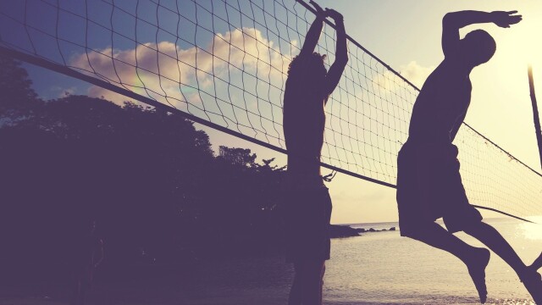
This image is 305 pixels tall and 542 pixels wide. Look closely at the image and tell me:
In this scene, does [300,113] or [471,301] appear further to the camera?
[471,301]

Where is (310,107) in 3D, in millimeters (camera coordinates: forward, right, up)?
(2871, 276, 318)

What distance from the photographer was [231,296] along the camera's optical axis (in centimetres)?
1362

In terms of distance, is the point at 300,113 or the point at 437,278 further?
the point at 437,278

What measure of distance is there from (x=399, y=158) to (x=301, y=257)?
942 millimetres

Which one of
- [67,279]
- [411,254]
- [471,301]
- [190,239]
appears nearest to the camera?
[471,301]

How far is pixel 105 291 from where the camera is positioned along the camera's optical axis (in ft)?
46.4

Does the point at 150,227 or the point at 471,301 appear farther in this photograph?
the point at 150,227

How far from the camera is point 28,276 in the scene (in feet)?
64.3

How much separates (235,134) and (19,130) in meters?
21.8

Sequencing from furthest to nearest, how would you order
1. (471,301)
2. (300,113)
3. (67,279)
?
(67,279), (471,301), (300,113)

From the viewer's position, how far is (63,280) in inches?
718

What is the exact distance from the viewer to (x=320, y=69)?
2.95 meters

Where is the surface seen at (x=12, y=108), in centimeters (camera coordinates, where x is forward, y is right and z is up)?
(2130, -1346, 231)

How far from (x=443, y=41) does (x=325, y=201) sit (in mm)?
1333

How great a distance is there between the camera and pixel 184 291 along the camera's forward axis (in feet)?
48.8

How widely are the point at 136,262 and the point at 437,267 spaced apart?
61.8 feet

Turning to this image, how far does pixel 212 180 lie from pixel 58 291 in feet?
85.0

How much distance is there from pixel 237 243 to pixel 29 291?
29.9m

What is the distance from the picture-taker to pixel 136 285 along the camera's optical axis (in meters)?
17.1

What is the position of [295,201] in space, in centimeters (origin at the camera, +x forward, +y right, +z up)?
(278, 17, -33)

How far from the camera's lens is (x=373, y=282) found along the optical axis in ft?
64.2

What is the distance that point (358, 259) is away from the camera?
35.4 metres
